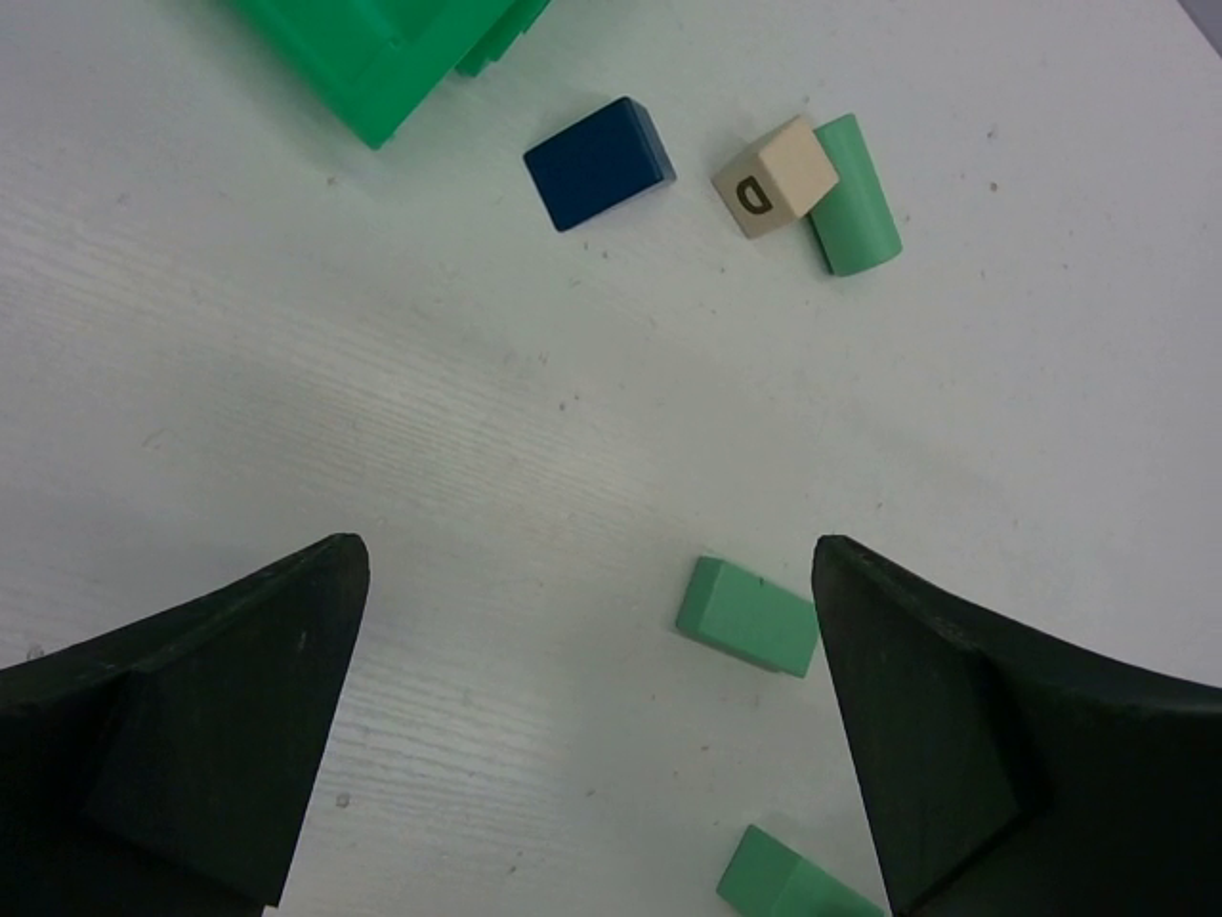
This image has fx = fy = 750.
Operator: Is it the green rounded block at (854,197) or the dark blue block at (598,163) that's farther from the camera?
A) the green rounded block
B) the dark blue block
Robot: A
Operator: How long is the dark blue block at (598,163) at its longest point?
A) 0.5 cm
B) 4.5 cm
C) 2.2 cm
D) 1.0 cm
Robot: B
Operator: Grasp planning: width of the dark blue block at (598,163)?
A) 9.3 cm
B) 16.7 cm
C) 2.9 cm
D) 5.2 cm
Robot: C
Operator: Distance of the beige letter cube at (776,176) from the lens?
A) 43.0 cm
B) 27.4 cm
Robot: B
